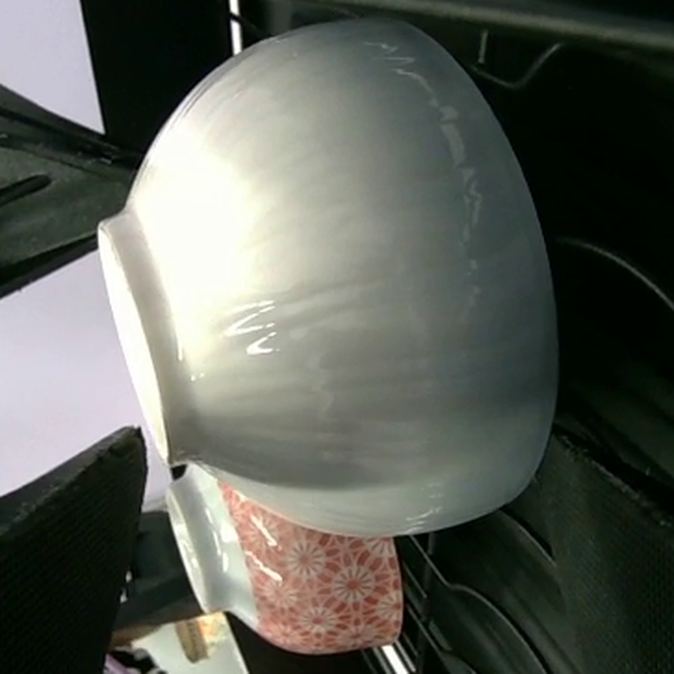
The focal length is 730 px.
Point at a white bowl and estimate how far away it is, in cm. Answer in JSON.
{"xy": [324, 249], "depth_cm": 11.4}
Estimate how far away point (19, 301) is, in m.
0.722
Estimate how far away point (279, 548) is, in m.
0.230
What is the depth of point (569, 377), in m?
0.184
